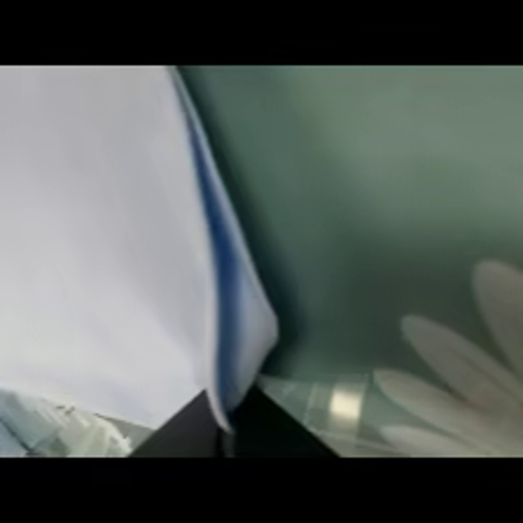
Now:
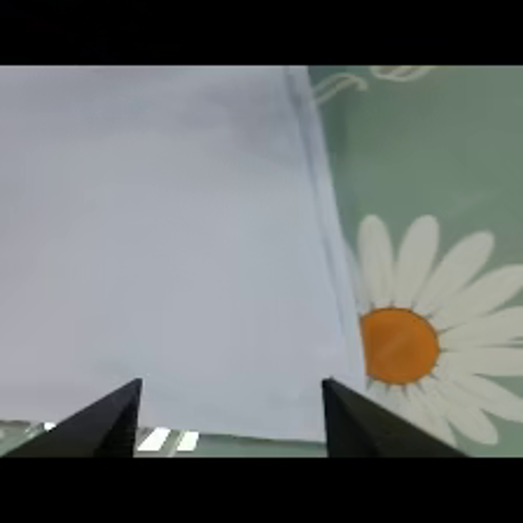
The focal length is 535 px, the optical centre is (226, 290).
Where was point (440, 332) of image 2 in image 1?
out of view
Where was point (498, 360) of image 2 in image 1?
out of view
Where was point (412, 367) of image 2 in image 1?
out of view
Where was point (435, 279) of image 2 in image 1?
out of view
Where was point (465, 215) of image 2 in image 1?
out of view
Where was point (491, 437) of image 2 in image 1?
out of view
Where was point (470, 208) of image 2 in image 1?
out of view
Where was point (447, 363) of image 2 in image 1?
out of view
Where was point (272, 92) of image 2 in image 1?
out of view
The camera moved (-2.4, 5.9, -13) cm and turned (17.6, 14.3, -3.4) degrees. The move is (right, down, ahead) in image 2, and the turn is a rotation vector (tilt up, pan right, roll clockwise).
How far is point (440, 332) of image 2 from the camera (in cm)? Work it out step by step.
In image 1: out of view, so can't triangulate
Depth by eye ≈ 23.4 cm
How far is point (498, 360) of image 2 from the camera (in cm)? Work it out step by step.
In image 1: out of view, so can't triangulate
Depth by eye ≈ 22.7 cm
